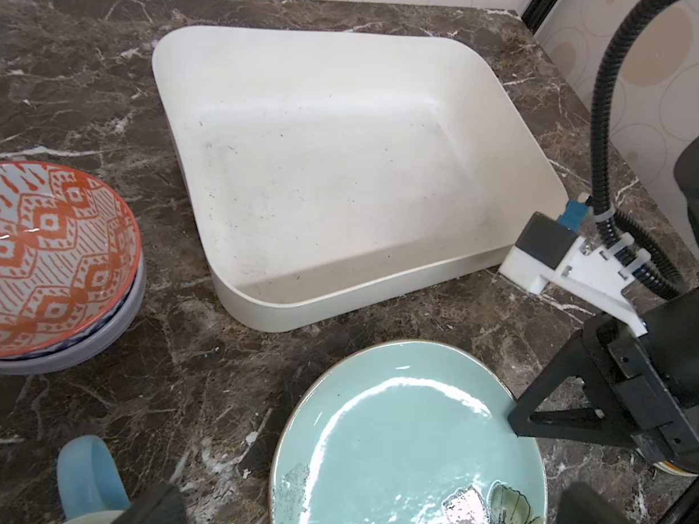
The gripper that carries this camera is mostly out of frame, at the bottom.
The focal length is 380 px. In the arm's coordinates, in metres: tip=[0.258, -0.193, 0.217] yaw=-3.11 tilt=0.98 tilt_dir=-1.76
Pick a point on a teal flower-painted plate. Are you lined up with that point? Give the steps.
Teal flower-painted plate: pixel (409, 494)
Spot straight below the gripper: (275, 507)
Offset right in the image ≈ 0.101 m
Offset up in the image ≈ 0.007 m
Image right, in the arm's axes = (cos(yaw), sin(yaw)) = (cos(-3.11), sin(-3.11)) = (-1.000, -0.032)
Image up, in the arm's axes = (-sin(yaw), cos(yaw)) = (0.032, -1.000)
Move = offset right × image right + offset up × image up = 0.101 × (-1.000, -0.032) + 0.007 × (0.032, -1.000) = (-0.101, -0.010) m
New position = tip + move = (0.258, -0.193) + (-0.101, -0.010) = (0.157, -0.203) m
Length of the move = √((-0.101)² + (-0.010)²) = 0.101 m
Lined up (within 0.02 m)? 0.101 ≥ 0.02, so no
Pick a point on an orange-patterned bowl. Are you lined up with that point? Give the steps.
Orange-patterned bowl: pixel (1, 258)
Spot straight below the gripper: (275, 507)
Offset right in the image ≈ -0.188 m
Offset up in the image ≈ 0.133 m
Image right, in the arm's axes = (cos(yaw), sin(yaw)) = (cos(-3.11), sin(-3.11)) = (-1.000, -0.032)
Image up, in the arm's axes = (-sin(yaw), cos(yaw)) = (0.032, -1.000)
Move = offset right × image right + offset up × image up = -0.188 × (-1.000, -0.032) + 0.133 × (0.032, -1.000) = (0.192, -0.127) m
New position = tip + move = (0.258, -0.193) + (0.192, -0.127) = (0.450, -0.320) m
Length of the move = √(0.192² + (-0.127)²) = 0.230 m
Lined up (within 0.02 m)? 0.230 ≥ 0.02, so no
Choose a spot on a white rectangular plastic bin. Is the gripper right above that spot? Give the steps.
White rectangular plastic bin: pixel (368, 173)
Spot straight below the gripper: (275, 507)
Offset right in the image ≈ 0.072 m
Offset up in the image ≈ 0.305 m
Image right, in the arm's axes = (cos(yaw), sin(yaw)) = (cos(-3.11), sin(-3.11)) = (-1.000, -0.032)
Image up, in the arm's axes = (-sin(yaw), cos(yaw)) = (0.032, -1.000)
Move = offset right × image right + offset up × image up = 0.072 × (-1.000, -0.032) + 0.305 × (0.032, -1.000) = (-0.062, -0.307) m
New position = tip + move = (0.258, -0.193) + (-0.062, -0.307) = (0.196, -0.500) m
Length of the move = √((-0.062)² + (-0.307)²) = 0.313 m
Lined up (within 0.02 m)? 0.313 ≥ 0.02, so no
